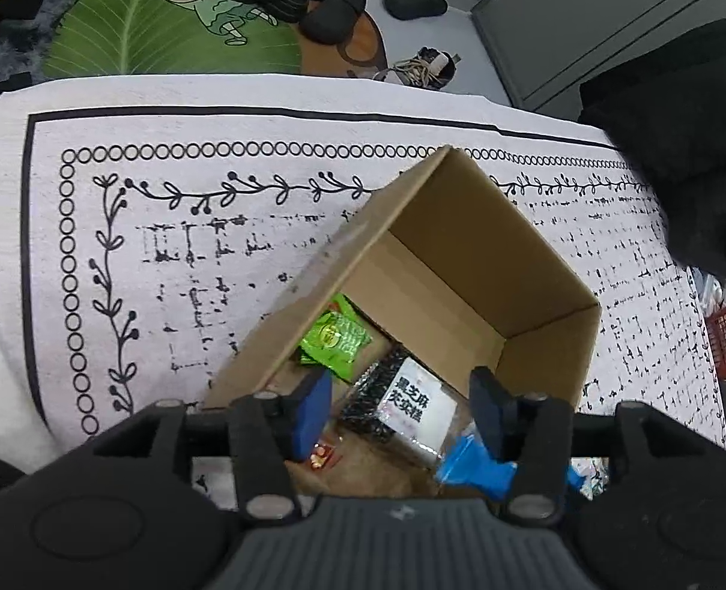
Where in the image do you see the open cardboard box, and how far from the camera (in mm)?
462,254, 304 mm
Estimate the true distance between pixel 671,248 and pixel 143,10.
1098 mm
Give a pixel on a green packet, and its distance along the optical axis in mm.
335,341, 246 mm
Point to a blue packet, then give the depth in mm.
471,464, 176 mm
